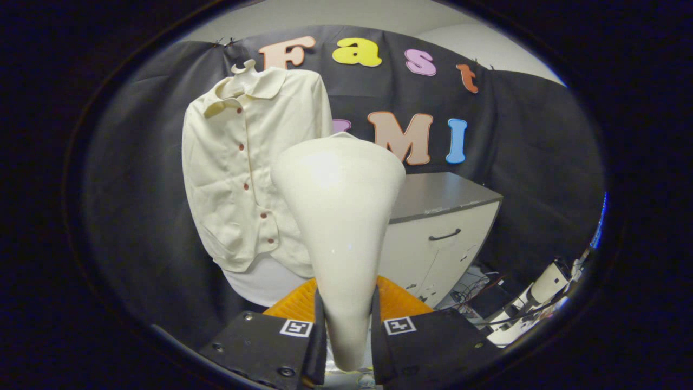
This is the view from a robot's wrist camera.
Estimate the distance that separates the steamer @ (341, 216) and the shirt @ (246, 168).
326 mm.

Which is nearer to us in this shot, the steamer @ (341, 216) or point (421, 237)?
The steamer @ (341, 216).

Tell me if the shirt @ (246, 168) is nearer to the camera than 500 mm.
Yes.

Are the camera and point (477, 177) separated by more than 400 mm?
Yes.

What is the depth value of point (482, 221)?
436 mm.

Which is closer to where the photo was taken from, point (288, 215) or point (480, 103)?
Point (288, 215).

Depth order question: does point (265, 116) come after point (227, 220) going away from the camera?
No.

